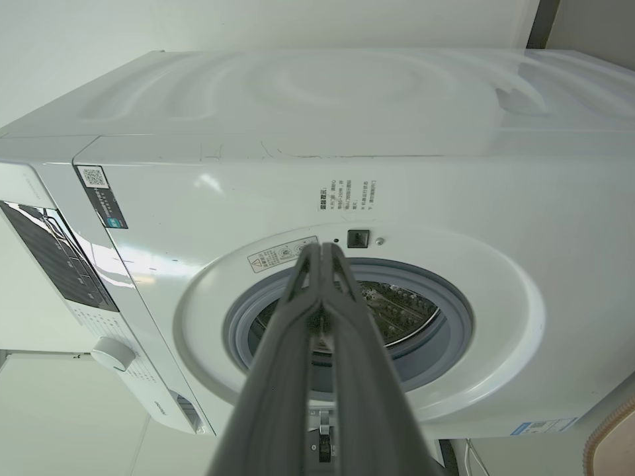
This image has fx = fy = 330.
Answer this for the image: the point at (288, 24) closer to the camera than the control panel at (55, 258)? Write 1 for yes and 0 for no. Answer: 0
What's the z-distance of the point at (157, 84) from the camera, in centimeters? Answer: 41.8 centimeters
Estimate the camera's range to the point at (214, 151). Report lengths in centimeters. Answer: 26.9 centimeters
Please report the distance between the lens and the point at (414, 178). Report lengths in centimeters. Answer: 26.6 centimeters
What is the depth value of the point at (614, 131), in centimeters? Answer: 29.7 centimeters
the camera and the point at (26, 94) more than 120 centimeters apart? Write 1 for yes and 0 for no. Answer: 0
